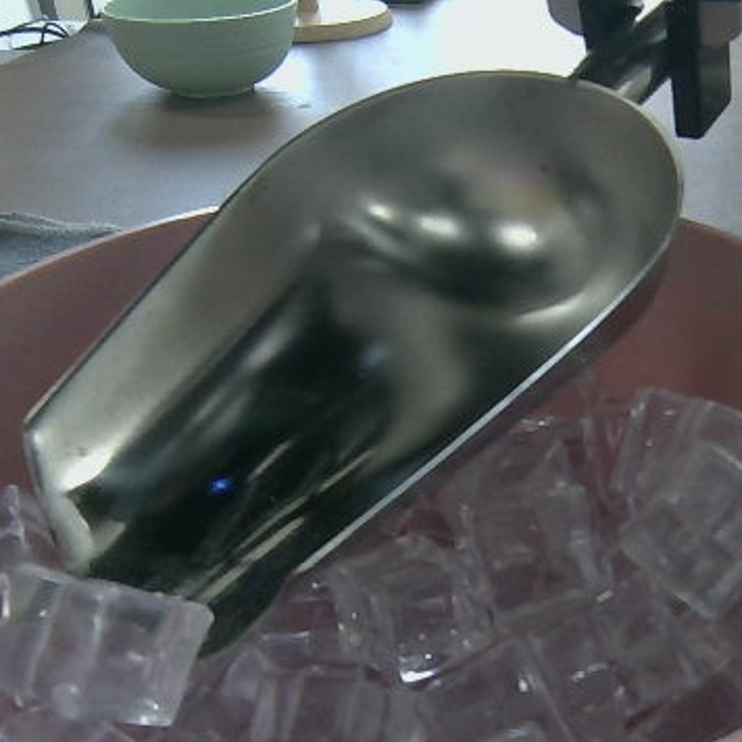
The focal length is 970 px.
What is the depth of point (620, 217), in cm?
20.8
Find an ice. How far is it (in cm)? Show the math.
Location: (90, 649)
Endpoints: (80, 718), (110, 584)
Apparent size = √((110 − 80)² + (718 − 584)²) = 137 px
Actual size ≈ 2.2 cm
Depth = focal length × actual size ÷ apparent size = 970 × 2.2 ÷ 137 = 15.6 cm
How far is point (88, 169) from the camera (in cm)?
56.7
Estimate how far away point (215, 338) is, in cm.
19.3
